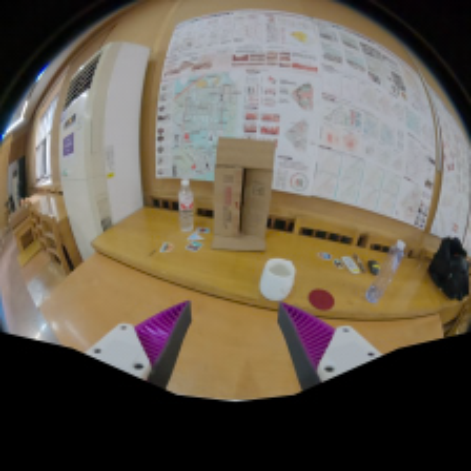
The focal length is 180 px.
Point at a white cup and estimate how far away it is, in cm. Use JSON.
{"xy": [278, 278], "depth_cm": 44.4}
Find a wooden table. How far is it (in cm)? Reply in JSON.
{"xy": [221, 316], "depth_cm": 49.3}
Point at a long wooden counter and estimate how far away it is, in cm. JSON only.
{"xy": [232, 274], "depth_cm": 58.8}
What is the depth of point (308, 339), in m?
0.095
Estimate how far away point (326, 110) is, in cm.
59.1
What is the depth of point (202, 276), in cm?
56.9
